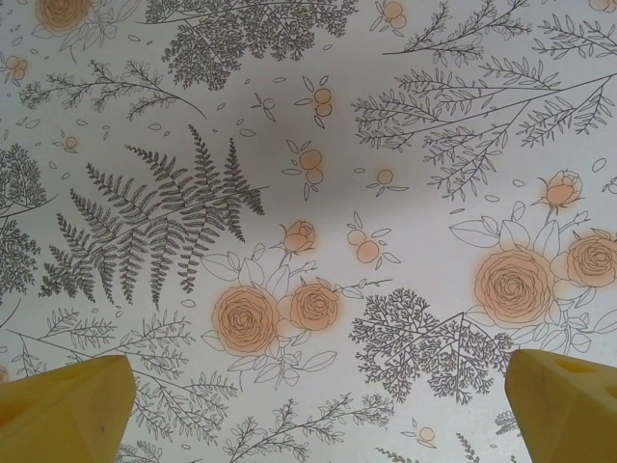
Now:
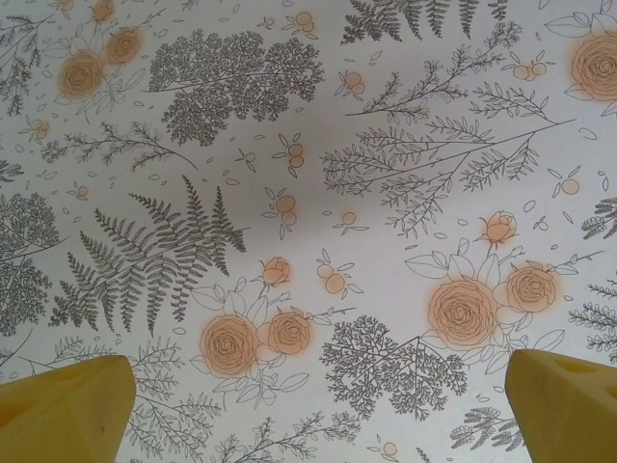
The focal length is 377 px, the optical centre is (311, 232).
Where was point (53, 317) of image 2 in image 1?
[44, 287]
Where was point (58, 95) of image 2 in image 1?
[36, 26]
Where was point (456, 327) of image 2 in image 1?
[506, 302]
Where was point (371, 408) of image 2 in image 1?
[407, 390]
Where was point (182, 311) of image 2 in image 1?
[191, 281]
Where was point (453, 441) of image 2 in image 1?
[498, 426]
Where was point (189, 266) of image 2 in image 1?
[198, 231]
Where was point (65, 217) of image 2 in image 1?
[51, 173]
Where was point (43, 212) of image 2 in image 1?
[26, 167]
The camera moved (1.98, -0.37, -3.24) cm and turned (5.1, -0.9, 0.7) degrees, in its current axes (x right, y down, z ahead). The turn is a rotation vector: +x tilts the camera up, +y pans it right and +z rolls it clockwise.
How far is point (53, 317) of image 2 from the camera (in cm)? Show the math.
Match in image 1: (44, 287)
Lens distortion: small
With the camera's turn undone = (44, 287) rotated by (-5.1, 0.9, -0.7) degrees = (49, 324)
Disparity in y = 324 - 317 = 7 px, too small to triangulate
Estimated depth ≈ 27.0 cm
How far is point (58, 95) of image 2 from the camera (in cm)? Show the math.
Match in image 1: (36, 26)
Lens distortion: small
With the camera's turn undone = (36, 26) rotated by (-5.1, 0.9, -0.7) degrees = (54, 73)
Disparity in y = 73 - 95 = -22 px
Pixels from centre = 73 - 232 = -159 px
Depth = (focal length * move down - pixels from centre * move ahead) / disparity = (377 * (-0.37) - (-159) * (-3.24)) / (-22) = (-139.49 - 515.16) / (-22) = -654.65 / (-22) = 29.8 cm
